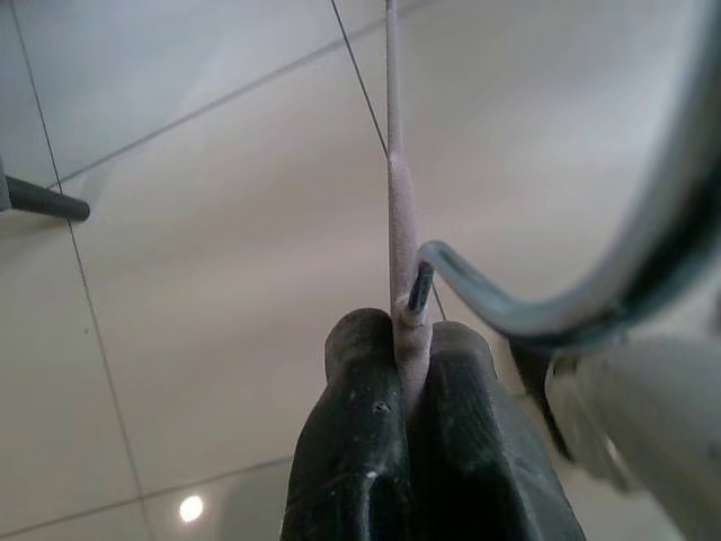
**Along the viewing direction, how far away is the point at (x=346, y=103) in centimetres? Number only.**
63.0

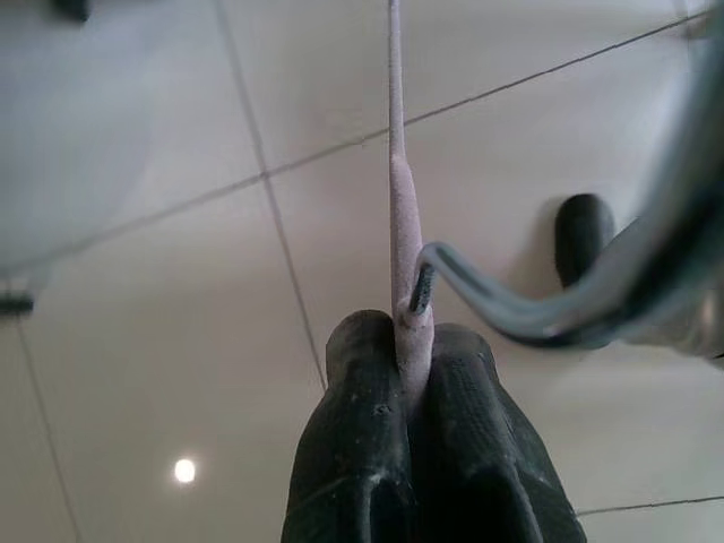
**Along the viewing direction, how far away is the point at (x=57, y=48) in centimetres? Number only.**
83.9

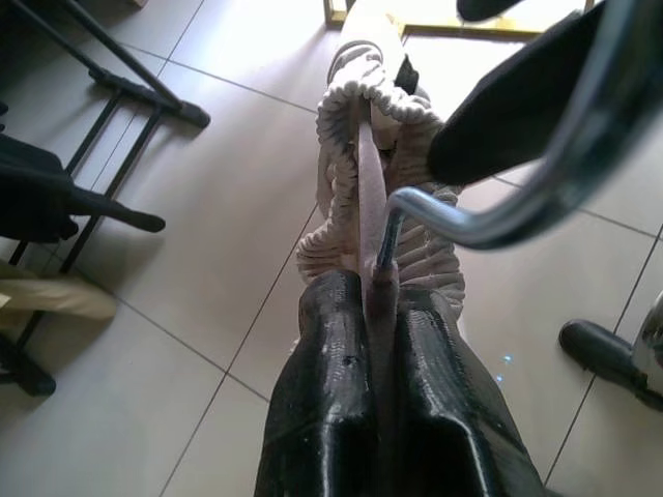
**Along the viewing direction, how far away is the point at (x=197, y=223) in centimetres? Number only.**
91.4

